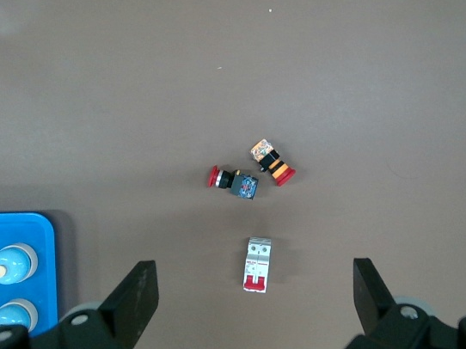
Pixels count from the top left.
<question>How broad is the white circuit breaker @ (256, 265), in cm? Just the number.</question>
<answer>3.5</answer>
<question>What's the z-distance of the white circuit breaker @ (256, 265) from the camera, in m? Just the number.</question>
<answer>0.503</answer>
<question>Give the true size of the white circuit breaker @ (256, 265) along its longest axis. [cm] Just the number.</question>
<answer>8.2</answer>
